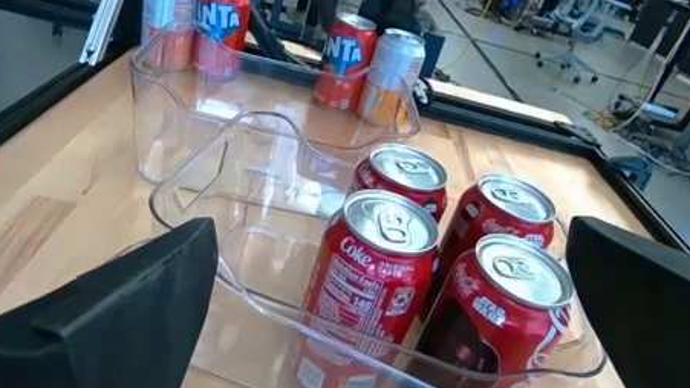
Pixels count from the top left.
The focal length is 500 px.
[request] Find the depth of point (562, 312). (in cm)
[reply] Its depth is about 26.1 cm.
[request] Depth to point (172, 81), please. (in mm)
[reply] Close to 643 mm.
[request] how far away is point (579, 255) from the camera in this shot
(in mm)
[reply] 103 mm, roughly.
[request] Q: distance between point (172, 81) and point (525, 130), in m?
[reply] Around 0.541 m, point to point.
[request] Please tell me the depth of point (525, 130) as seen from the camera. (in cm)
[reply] Close to 80.5 cm.
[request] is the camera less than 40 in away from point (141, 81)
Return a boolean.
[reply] true
